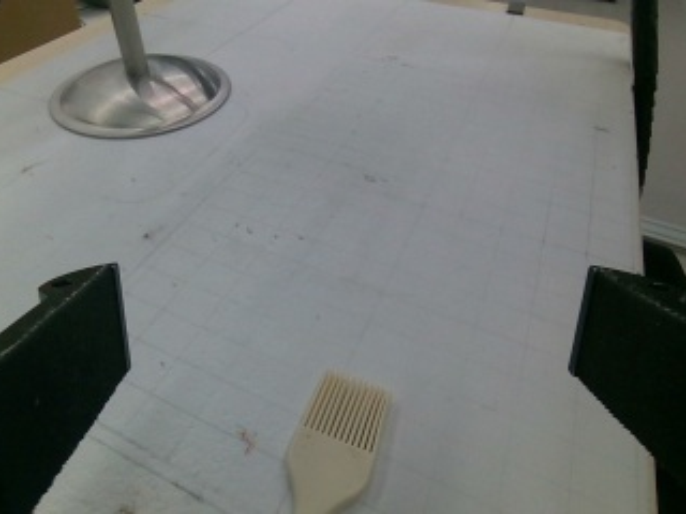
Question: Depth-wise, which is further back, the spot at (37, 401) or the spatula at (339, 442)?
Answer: the spatula at (339, 442)

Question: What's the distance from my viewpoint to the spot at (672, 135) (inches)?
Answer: approximately 64 inches

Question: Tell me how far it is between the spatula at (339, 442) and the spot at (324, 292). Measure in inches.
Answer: approximately 3 inches

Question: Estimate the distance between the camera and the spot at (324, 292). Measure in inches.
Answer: approximately 9 inches

